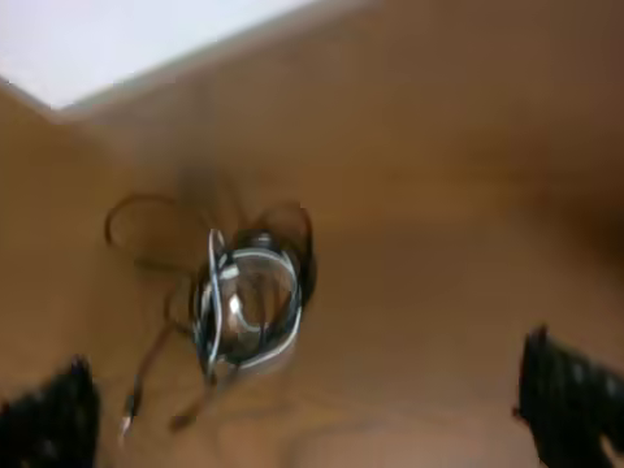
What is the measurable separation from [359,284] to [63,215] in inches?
23.69

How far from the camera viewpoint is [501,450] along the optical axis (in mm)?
292

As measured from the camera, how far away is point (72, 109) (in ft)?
2.89

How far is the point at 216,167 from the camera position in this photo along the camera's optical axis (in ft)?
1.83

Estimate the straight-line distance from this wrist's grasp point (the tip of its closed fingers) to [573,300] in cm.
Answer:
28.1

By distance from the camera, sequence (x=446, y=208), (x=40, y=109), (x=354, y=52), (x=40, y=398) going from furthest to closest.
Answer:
(x=40, y=109) > (x=354, y=52) > (x=446, y=208) > (x=40, y=398)

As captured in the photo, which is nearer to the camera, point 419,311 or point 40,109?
point 419,311

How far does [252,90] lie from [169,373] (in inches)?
14.94

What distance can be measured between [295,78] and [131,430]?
46.6 centimetres

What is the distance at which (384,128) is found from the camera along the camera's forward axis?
0.44 m

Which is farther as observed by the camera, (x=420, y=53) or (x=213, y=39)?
(x=213, y=39)

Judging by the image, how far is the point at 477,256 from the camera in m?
0.35

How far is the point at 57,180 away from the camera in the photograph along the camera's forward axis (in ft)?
2.61

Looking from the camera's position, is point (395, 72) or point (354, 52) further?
point (354, 52)

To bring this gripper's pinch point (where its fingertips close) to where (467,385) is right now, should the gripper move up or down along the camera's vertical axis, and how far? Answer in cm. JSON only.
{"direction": "down", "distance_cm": 7.8}

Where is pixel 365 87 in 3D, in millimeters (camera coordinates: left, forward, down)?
(-60, 472, -164)

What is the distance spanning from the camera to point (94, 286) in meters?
0.61

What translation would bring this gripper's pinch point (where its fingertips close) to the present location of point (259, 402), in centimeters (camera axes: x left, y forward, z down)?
(4.7, 30.5, 12.6)

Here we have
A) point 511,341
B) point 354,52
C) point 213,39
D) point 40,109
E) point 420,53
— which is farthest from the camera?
point 40,109

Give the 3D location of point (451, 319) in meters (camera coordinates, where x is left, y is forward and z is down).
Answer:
(-0.111, 0.339, 0.068)

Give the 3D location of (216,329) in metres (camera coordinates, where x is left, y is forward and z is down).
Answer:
(0.103, 0.452, 0.103)

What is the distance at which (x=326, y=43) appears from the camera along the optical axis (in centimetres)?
53.3

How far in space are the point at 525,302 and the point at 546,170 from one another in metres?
0.11

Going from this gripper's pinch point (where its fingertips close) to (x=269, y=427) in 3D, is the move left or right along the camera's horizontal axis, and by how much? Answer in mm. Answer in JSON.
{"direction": "left", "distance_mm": 35}

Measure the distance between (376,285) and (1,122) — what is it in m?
0.93

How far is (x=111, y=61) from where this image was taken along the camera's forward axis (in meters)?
0.80

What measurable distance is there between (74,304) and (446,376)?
21.30 inches
